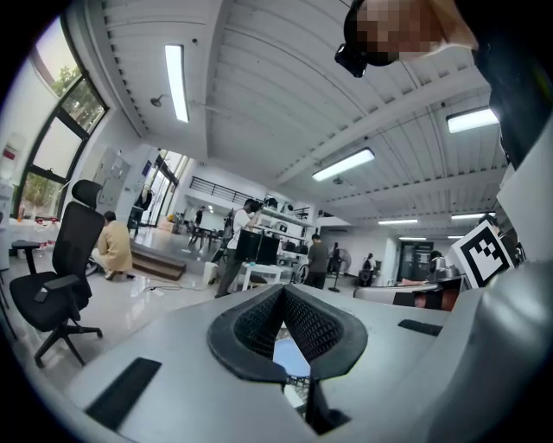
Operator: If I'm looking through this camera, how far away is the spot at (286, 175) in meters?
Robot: 3.0
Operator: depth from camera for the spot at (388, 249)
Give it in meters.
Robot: 4.7
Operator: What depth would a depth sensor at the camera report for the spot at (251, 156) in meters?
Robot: 2.7
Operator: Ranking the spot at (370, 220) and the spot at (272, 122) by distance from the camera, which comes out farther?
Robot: spot at (370, 220)
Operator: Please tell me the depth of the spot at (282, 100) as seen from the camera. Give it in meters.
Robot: 1.3
